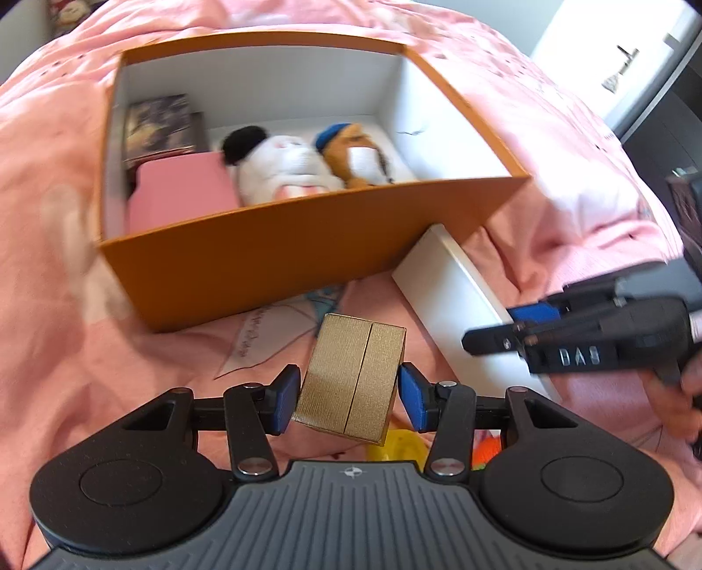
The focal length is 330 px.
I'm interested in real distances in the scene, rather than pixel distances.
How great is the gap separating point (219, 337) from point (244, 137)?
142mm

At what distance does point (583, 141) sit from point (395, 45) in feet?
0.86

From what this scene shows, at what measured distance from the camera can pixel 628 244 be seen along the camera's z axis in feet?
0.90

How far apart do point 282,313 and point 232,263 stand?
0.08 m

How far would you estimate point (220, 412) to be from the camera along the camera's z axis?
0.09 metres

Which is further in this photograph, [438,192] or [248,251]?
[438,192]

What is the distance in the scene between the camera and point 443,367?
0.24 meters

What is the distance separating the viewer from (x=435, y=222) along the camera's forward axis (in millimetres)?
228

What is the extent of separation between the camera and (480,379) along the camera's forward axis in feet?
0.71

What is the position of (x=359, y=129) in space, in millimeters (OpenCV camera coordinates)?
(6, -133, 244)

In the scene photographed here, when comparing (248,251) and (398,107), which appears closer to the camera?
(248,251)

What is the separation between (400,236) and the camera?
222mm

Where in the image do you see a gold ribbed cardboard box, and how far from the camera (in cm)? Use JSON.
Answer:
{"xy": [351, 382], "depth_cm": 14.2}

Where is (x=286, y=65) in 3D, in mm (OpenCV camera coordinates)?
(-64, -220, 258)

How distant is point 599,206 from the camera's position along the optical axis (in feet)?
0.90

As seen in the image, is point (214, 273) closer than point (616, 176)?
Yes

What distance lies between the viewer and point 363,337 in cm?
15.3

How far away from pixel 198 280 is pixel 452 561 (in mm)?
163
